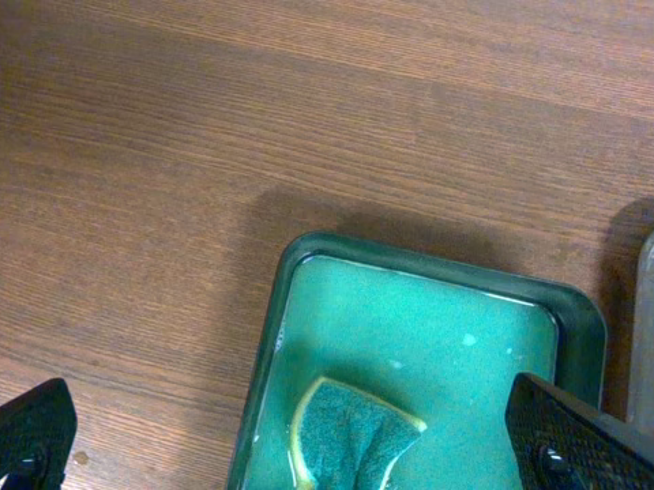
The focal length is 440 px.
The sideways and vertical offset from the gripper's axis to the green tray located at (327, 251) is 0.9 in to the right and 2.3 in down.
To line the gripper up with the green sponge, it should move 1.3 in to the right and 5.1 in down.
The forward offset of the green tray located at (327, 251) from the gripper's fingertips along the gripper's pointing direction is 7.4 in.
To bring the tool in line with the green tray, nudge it right.
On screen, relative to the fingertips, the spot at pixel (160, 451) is lower.
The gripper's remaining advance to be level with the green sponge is 4.1 in.
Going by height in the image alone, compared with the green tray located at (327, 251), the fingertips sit lower.
